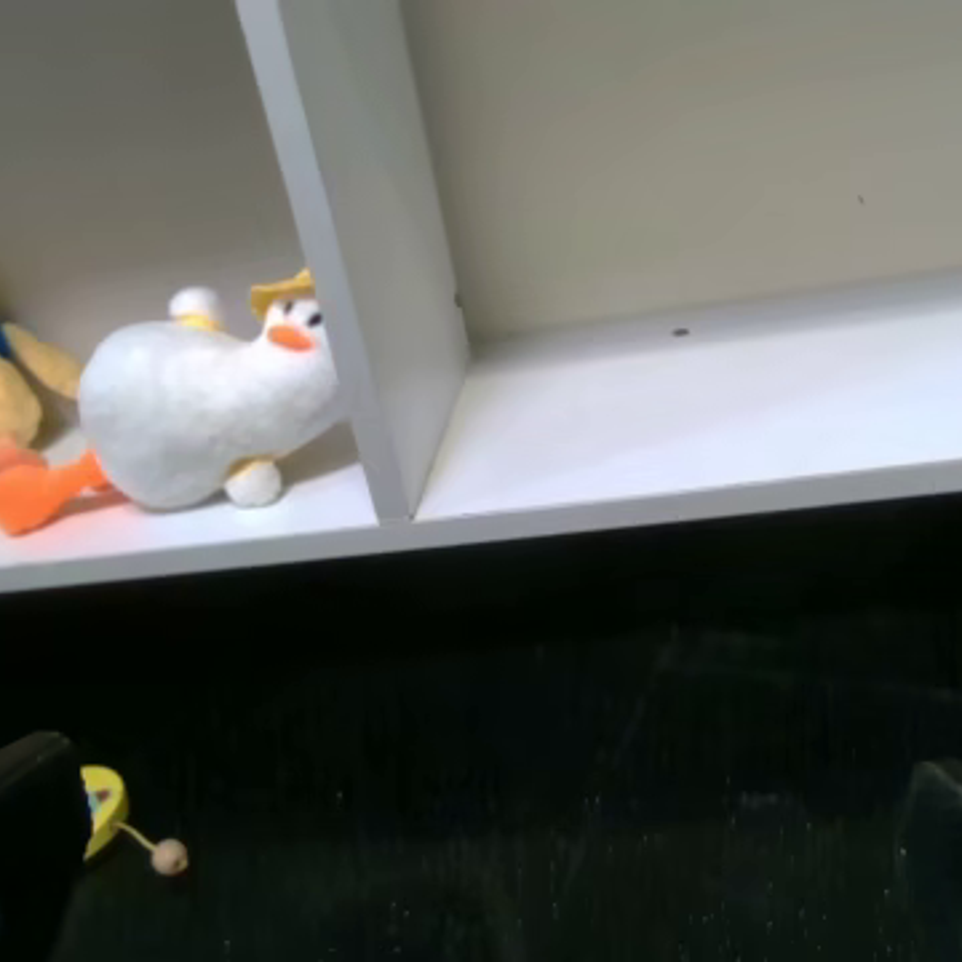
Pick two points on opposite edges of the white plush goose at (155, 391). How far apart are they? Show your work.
Real size ≈ 7.4 cm
Opposite edges: (146, 325), (171, 507)
Size in the image = √((171 − 146)² + (507 − 325)²) = 184 px
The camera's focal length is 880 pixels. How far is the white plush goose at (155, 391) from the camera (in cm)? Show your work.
Distance from the camera = focal length × real size / size in the image = 880 × 7.4 / 184 = 35.4 cm
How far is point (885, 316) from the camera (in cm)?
42.1
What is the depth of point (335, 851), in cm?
30.8
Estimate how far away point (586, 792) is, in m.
0.31
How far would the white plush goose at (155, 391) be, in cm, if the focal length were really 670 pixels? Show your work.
Distance from the camera = focal length × real size / size in the image = 670 × 7.4 / 184 = 26.9 cm
